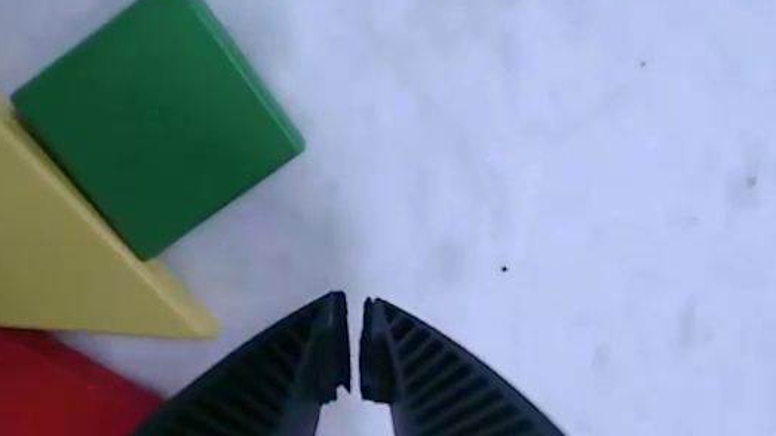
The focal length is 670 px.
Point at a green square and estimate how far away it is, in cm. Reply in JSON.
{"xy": [158, 134], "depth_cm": 11.4}
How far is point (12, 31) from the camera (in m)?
0.118
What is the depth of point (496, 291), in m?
0.133
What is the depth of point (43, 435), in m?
0.126
